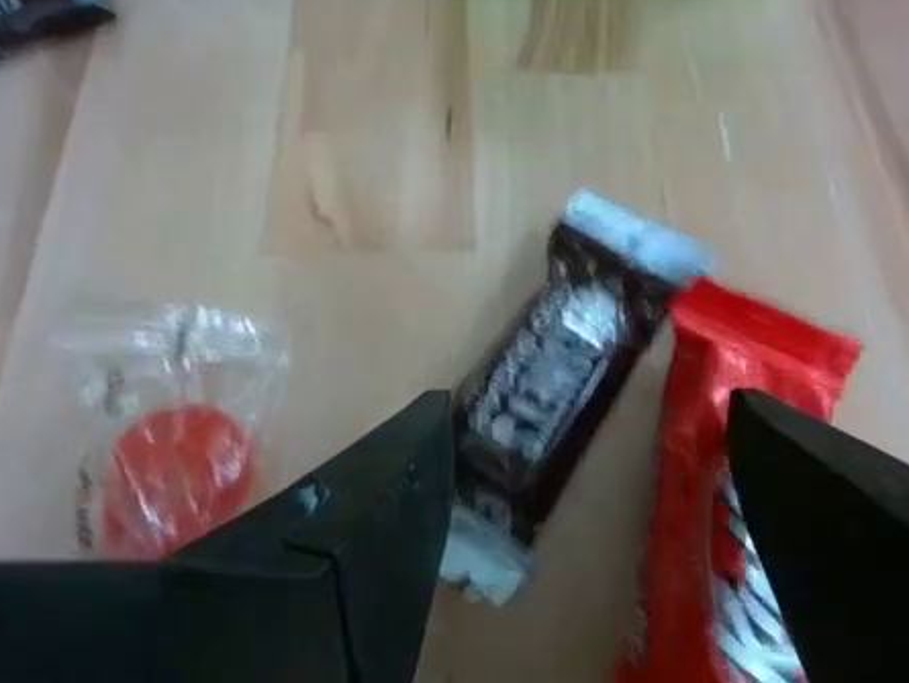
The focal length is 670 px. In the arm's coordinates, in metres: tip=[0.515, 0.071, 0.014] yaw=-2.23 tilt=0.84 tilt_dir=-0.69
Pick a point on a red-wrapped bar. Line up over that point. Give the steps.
Red-wrapped bar: pixel (732, 485)
Where the gripper would land: (602, 442)
Offset right in the image ≈ 0.019 m
Offset up in the image ≈ -0.010 m
Image right, in the arm's axes = (cos(yaw), sin(yaw)) = (cos(-2.23), sin(-2.23)) = (-0.612, -0.790)
Image up, in the arm's axes = (-sin(yaw), cos(yaw)) = (0.790, -0.612)
Move = offset right · image right + offset up · image up = 0.019 · (-0.612, -0.790) + (-0.010) · (0.790, -0.612) = (-0.020, -0.009) m
Target = tip + move = (0.515, 0.071) + (-0.020, -0.009) = (0.495, 0.062) m
Distance to move = √((-0.020)² + (-0.009)²) = 0.022 m
Lined up before moving (within 0.02 m)? 0.022 ≥ 0.02, so no
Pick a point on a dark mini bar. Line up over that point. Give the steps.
Dark mini bar: pixel (548, 383)
Where the gripper would land: (602, 442)
Offset right in the image ≈ -0.010 m
Offset up in the image ≈ 0.009 m
Image right, in the arm's axes = (cos(yaw), sin(yaw)) = (cos(-2.23), sin(-2.23)) = (-0.612, -0.790)
Image up, in the arm's axes = (-sin(yaw), cos(yaw)) = (0.790, -0.612)
Move = offset right · image right + offset up · image up = -0.010 · (-0.612, -0.790) + 0.009 · (0.790, -0.612) = (0.013, 0.002) m
Target = tip + move = (0.515, 0.071) + (0.013, 0.002) = (0.528, 0.073) m
Distance to move = √(0.013² + 0.002²) = 0.013 m
Lined up before moving (within 0.02 m)? 0.013 < 0.02, so yes
